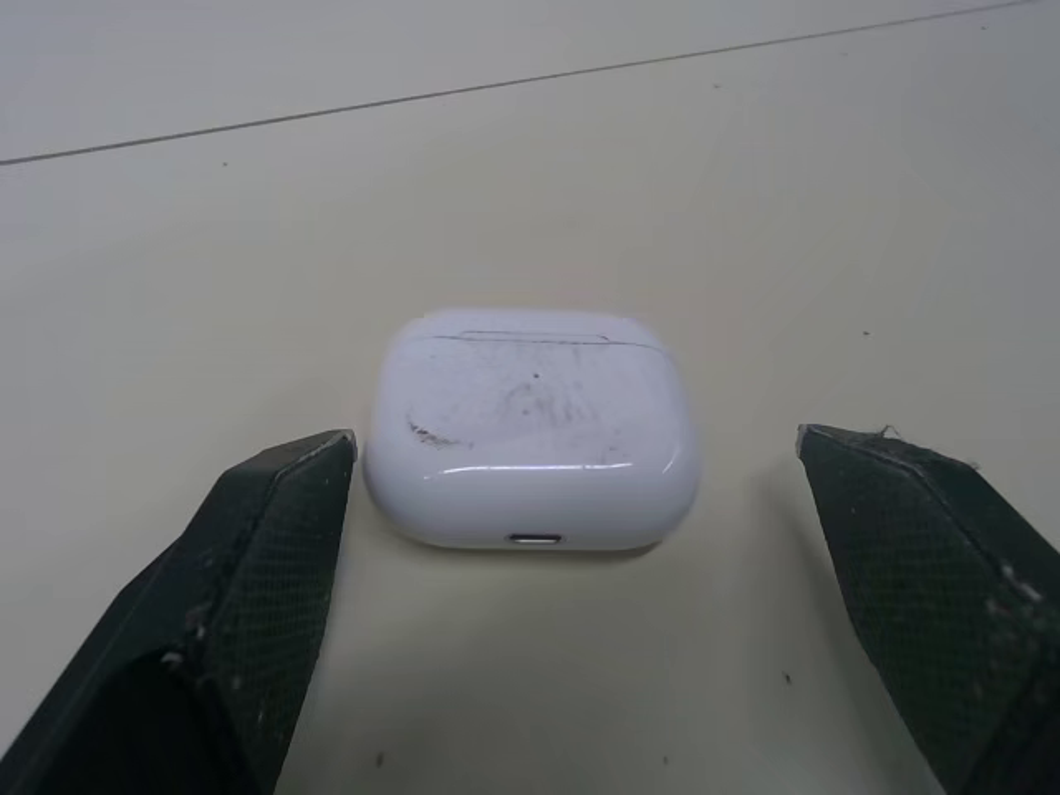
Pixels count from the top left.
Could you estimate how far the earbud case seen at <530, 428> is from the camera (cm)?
The depth of the earbud case seen at <530, 428> is 9.5 centimetres.
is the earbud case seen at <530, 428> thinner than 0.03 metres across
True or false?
False
